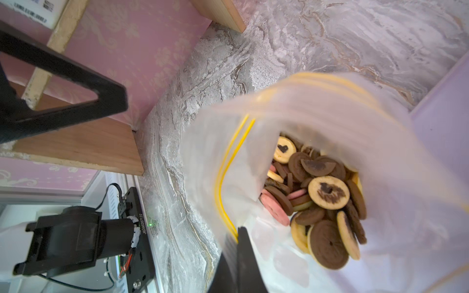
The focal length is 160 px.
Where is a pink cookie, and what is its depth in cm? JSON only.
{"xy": [295, 194], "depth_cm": 15.0}
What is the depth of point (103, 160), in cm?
34.8
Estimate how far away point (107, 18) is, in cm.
36.4
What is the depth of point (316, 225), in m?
0.130
